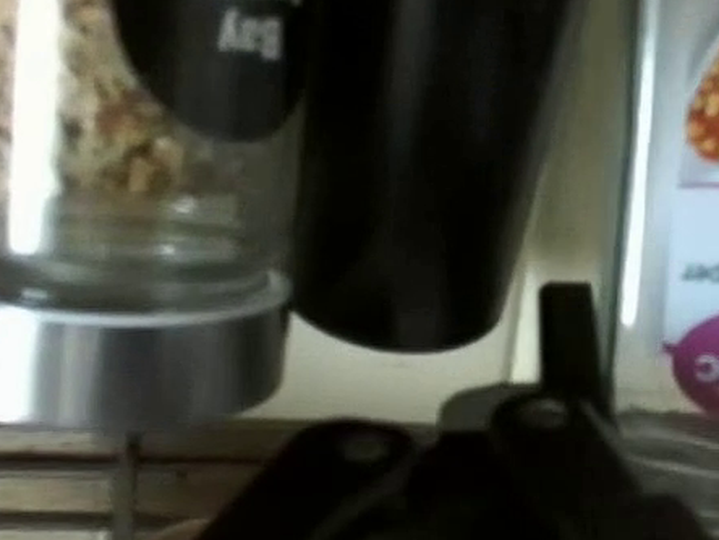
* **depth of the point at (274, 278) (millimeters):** 150
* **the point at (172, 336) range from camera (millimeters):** 139
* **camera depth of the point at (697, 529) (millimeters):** 96
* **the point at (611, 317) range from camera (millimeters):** 152
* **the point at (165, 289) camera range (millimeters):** 140
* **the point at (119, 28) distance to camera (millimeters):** 130
